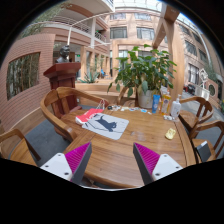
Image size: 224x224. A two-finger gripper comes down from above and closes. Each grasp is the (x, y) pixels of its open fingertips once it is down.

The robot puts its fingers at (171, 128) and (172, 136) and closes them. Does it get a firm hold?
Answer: No

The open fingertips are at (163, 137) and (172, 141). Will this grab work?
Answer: No

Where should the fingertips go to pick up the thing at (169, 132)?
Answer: [[165, 132], [174, 137]]

